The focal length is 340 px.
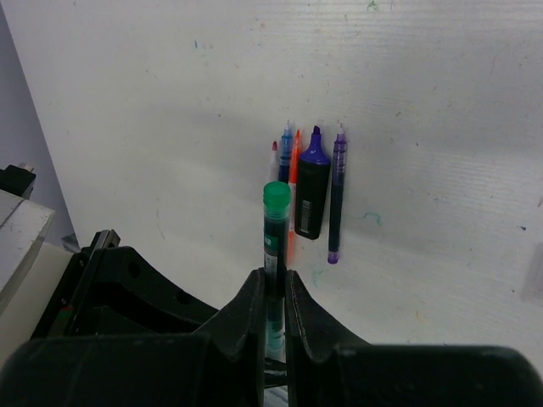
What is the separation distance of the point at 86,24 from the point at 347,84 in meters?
0.32

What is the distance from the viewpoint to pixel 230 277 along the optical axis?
0.40m

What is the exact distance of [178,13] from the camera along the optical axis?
0.29 m

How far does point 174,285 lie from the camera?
0.571ft

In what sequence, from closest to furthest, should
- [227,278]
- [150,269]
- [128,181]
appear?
1. [150,269]
2. [227,278]
3. [128,181]

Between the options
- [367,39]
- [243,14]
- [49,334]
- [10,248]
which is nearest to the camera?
[10,248]

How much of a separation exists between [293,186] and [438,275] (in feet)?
0.44

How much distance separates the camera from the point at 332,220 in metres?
0.28

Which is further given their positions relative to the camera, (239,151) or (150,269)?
(239,151)

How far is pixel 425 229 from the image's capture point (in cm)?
24.7

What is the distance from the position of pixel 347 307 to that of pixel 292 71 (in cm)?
21.7

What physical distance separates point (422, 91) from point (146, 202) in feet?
1.17

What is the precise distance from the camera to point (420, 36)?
202mm

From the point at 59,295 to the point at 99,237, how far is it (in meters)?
0.04

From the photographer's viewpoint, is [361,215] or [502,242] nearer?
[502,242]

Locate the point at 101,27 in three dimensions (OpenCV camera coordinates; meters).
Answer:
(-0.192, -0.197, 0.358)

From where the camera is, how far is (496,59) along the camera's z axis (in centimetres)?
18.6

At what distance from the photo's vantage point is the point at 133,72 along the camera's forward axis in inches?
14.03

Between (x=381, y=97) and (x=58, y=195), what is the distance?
0.60m

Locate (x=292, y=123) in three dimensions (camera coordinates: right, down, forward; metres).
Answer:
(0.011, -0.070, 0.274)

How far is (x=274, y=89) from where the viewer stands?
270 mm

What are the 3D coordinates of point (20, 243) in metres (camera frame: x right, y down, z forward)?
(-0.076, 0.010, 0.097)

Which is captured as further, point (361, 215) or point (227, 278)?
point (227, 278)
